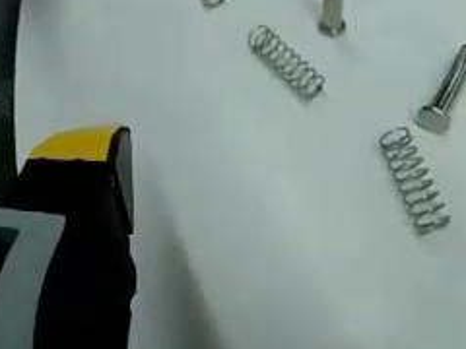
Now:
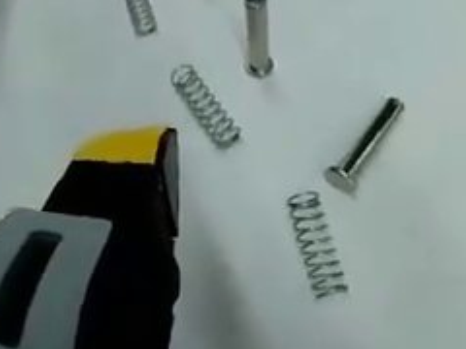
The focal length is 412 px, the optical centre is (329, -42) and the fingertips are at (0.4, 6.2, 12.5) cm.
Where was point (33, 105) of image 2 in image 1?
[98, 78]
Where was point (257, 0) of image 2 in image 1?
out of view
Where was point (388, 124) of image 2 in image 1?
out of view
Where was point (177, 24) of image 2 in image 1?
out of view
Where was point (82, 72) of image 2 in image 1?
[150, 43]
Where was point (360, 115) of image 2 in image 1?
[437, 62]
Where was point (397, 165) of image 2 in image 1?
out of view
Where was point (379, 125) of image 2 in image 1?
[458, 67]
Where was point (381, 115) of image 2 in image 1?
[458, 59]
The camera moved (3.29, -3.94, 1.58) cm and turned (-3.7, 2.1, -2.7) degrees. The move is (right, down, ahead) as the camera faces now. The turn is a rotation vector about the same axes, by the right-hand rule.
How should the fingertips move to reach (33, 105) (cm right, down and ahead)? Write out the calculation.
Same point in image 1: (98, 78)
Lens distortion: too large to triangulate
Depth ~ 19.0 cm
Right of the camera ~ -17.9 cm
Down from the camera ~ 8.9 cm
Offset = (right, down, depth) - fingertips = (-17.9, 8.9, 19.0) - (0.4, 6.2, 12.5) = (-18.3, 2.7, 6.5) cm
Between the fingers? no
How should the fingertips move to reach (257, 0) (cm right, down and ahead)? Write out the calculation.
Same point in image 1: out of view, so can't triangulate
Depth ~ 20.2 cm
Right of the camera = (x - centre x) * depth / focal length = (257 - 329) * 20.2 / 412 = -3.5 cm
Down from the camera = (y - centre y) * depth / focal length = (0 - (-42)) * 20.2 / 412 = 2.1 cm
Offset = (right, down, depth) - fingertips = (-3.5, 2.1, 20.2) - (0.4, 6.2, 12.5) = (-3.9, -4.1, 7.7) cm
Between the fingers? no
